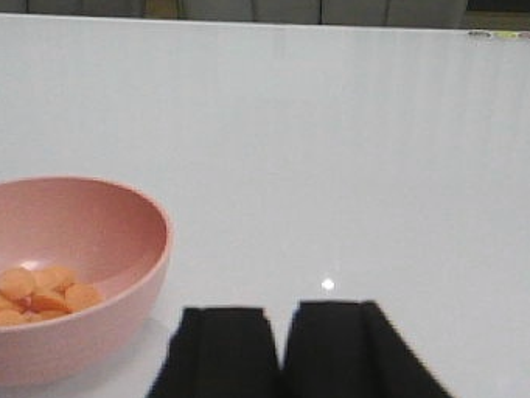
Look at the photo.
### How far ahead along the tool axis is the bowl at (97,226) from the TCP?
Roughly 28.2 centimeters.

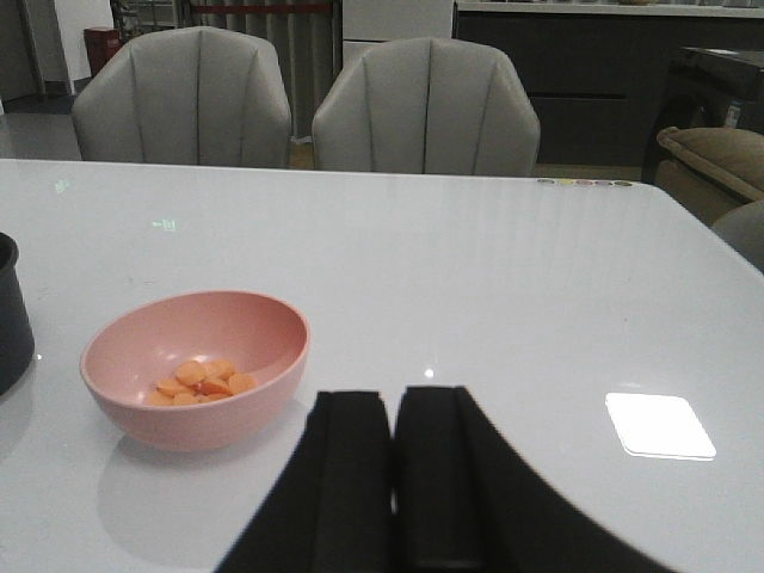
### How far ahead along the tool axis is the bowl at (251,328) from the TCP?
Roughly 28.3 centimeters.

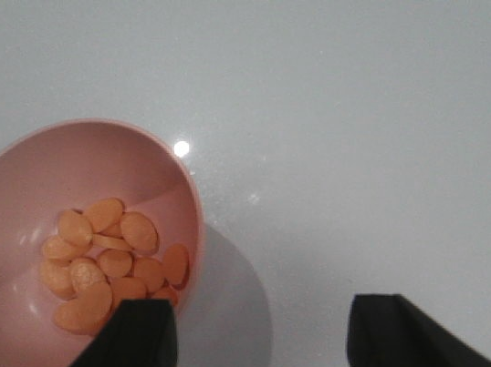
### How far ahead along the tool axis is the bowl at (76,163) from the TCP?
Roughly 14.8 centimeters.

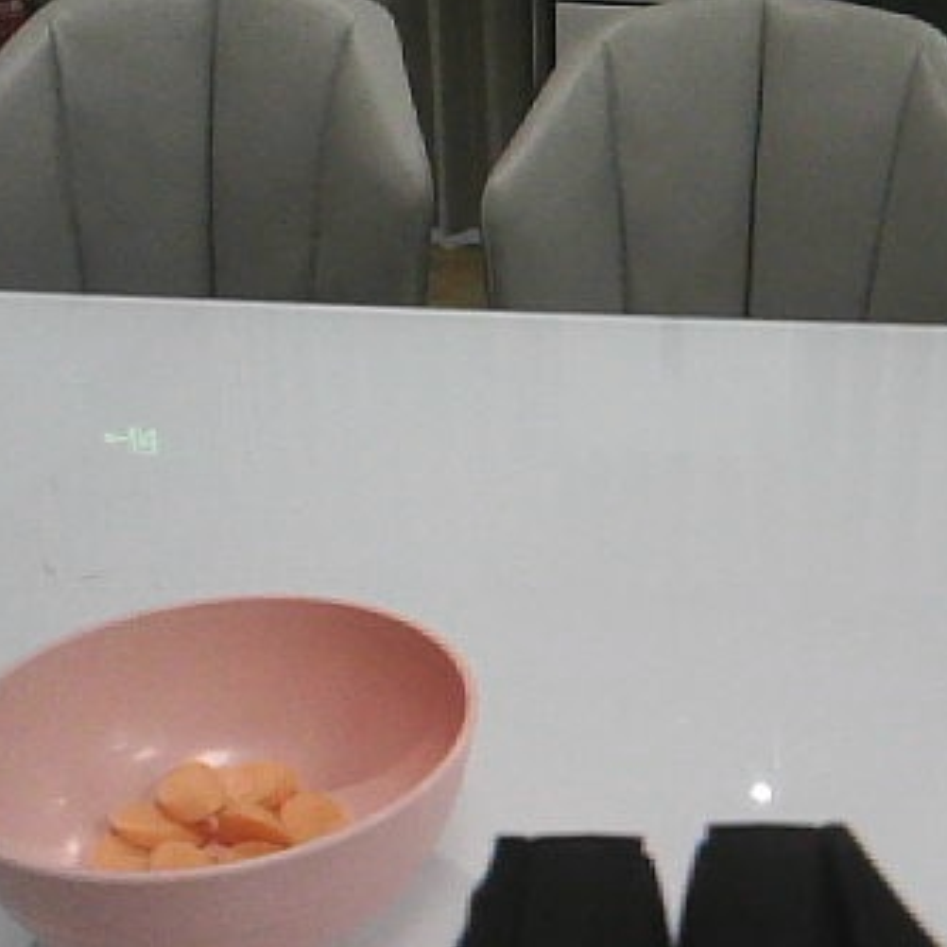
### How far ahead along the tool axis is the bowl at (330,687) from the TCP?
Roughly 28.2 centimeters.

